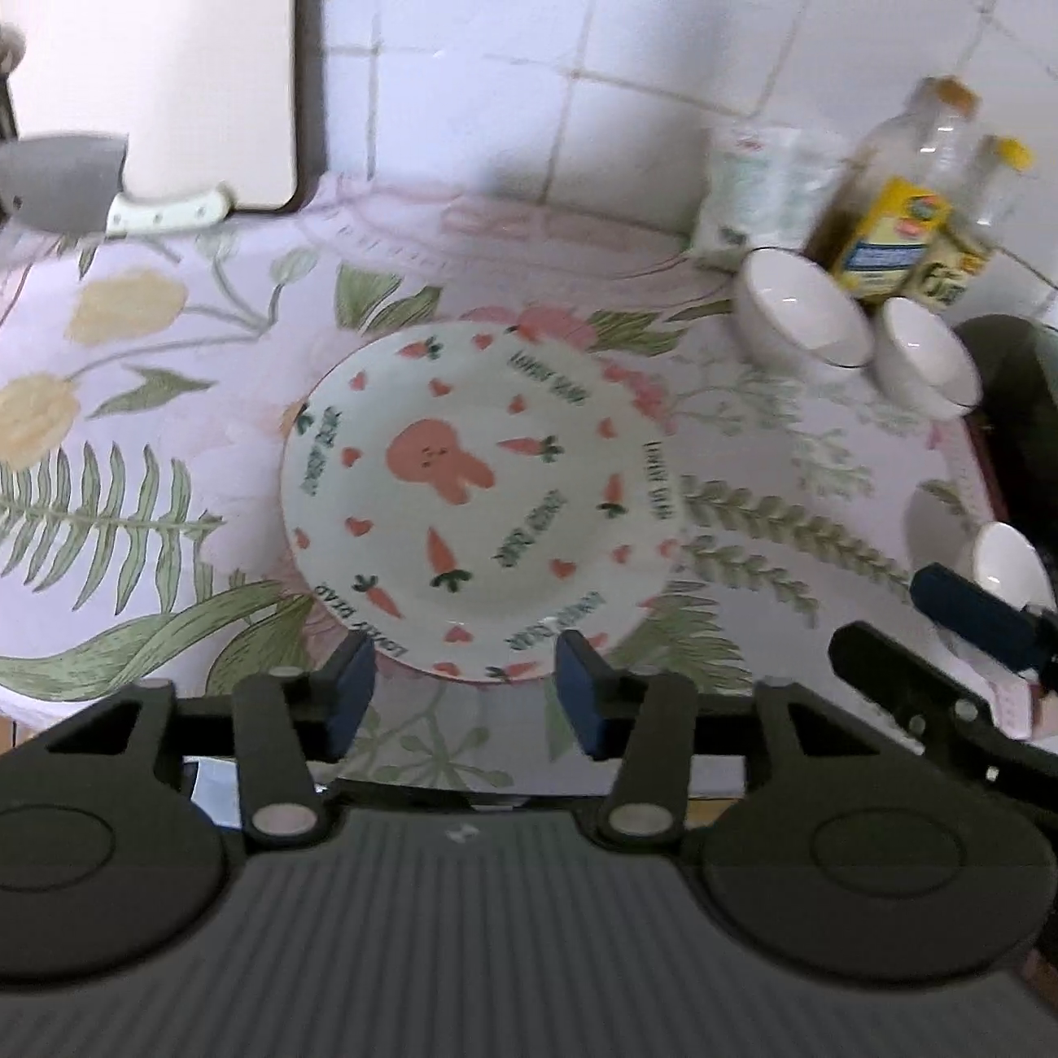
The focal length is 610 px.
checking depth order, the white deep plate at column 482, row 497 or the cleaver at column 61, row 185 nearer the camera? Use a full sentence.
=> Looking at the white deep plate at column 482, row 497 and the cleaver at column 61, row 185, the camera sits closer to the white deep plate.
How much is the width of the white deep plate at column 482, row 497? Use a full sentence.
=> The estimated width of the white deep plate at column 482, row 497 is 19.8 centimetres.
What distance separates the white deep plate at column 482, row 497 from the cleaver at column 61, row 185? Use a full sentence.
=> Going straight from the white deep plate at column 482, row 497 to the cleaver at column 61, row 185 covers 44.6 centimetres.
